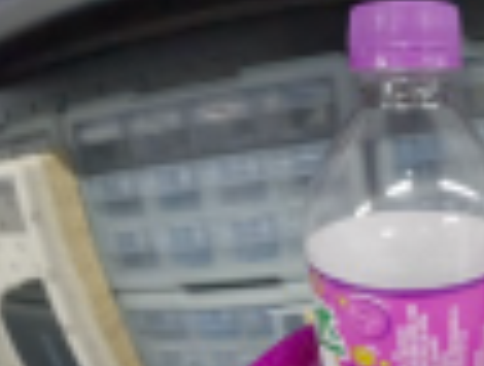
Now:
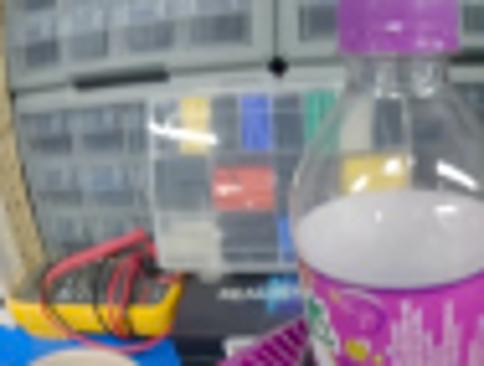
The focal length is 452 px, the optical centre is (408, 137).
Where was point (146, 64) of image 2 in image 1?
[259, 274]
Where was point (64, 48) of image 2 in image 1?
[164, 255]
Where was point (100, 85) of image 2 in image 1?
[211, 288]
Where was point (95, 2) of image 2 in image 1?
[190, 216]
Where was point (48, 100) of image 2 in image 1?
[157, 300]
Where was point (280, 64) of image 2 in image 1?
hidden
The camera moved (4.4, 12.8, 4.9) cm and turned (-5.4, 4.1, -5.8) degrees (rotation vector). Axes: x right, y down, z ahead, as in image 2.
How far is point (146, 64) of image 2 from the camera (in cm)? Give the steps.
Same point in image 1: (259, 274)
Lens distortion: too large to triangulate
Depth ≈ 31.8 cm
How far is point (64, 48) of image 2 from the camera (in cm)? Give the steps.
Same point in image 1: (164, 255)
Lens distortion: too large to triangulate
Depth ≈ 29.8 cm
